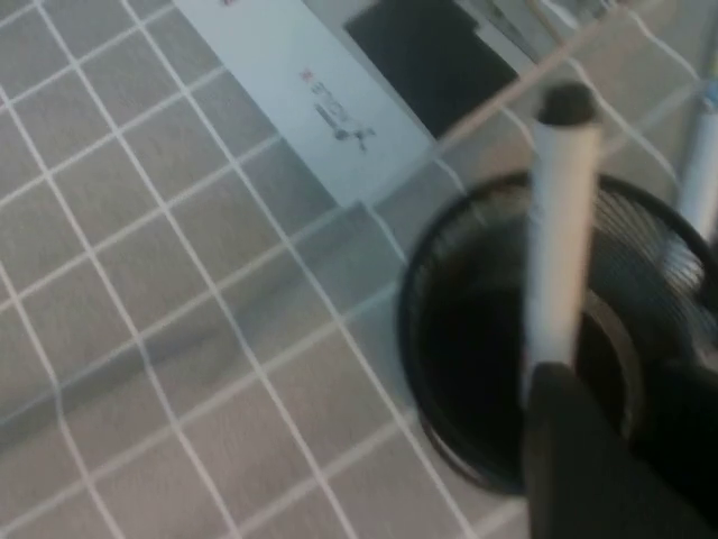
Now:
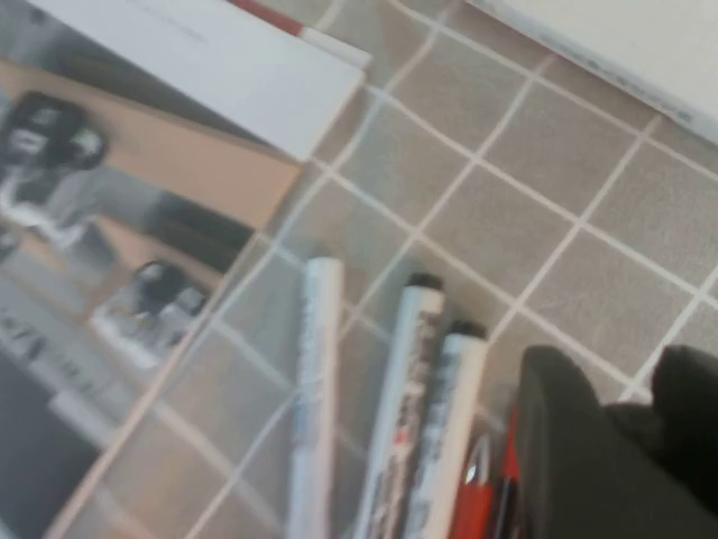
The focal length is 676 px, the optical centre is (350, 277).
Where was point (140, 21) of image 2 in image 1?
out of view
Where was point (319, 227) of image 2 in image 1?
out of view
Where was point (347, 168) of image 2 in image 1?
out of view
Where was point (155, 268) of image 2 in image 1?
out of view
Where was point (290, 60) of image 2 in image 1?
out of view
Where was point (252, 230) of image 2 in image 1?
out of view
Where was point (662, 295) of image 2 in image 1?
out of view
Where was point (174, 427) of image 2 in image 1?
[582, 79]
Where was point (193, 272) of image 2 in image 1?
out of view
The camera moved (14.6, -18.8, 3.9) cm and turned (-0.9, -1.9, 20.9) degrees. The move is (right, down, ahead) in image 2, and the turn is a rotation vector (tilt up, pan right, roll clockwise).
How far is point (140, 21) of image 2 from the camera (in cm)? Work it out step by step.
Match in image 1: out of view, so can't triangulate
Depth by eye ≈ 32.7 cm
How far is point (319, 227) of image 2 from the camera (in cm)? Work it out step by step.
Match in image 1: out of view, so can't triangulate
Depth by eye ≈ 27.8 cm
